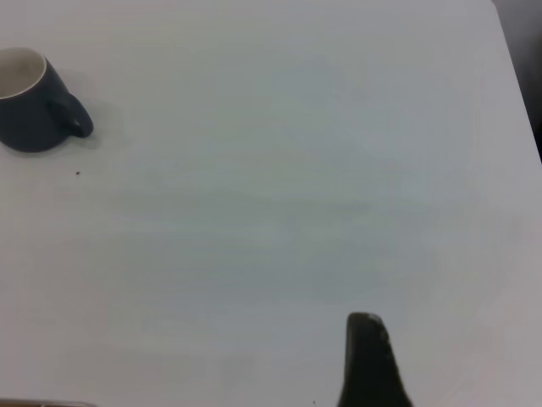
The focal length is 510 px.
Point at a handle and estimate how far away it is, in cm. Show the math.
Location: (74, 119)
Edge pixels: (59, 98), (84, 136)
Size in pixels = √((84 - 59)² + (136 - 98)²) = 45 px
Actual size ≈ 5.1 cm
Distance from the camera = focal length · actual size / size in pixels = 510 · 5.1 / 45 = 57.8 cm
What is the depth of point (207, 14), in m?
0.711
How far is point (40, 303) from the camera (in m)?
0.495
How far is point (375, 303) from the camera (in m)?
0.488
